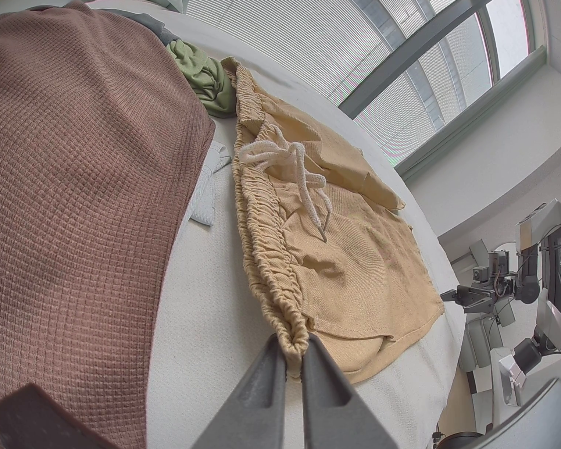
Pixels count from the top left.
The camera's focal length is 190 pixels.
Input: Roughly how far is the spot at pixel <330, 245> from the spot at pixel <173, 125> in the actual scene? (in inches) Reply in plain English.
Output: The straight-line distance between the spot at pixel <330, 245> and the spot at pixel <173, 125> is 6.2 in.
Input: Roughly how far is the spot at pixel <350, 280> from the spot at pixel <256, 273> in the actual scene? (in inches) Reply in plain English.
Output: The straight-line distance between the spot at pixel <350, 280> and the spot at pixel <256, 273> is 3.9 in.
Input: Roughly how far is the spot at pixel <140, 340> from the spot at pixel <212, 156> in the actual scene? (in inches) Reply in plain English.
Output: The straight-line distance between the spot at pixel <140, 340> and the spot at pixel <212, 156> is 5.0 in.
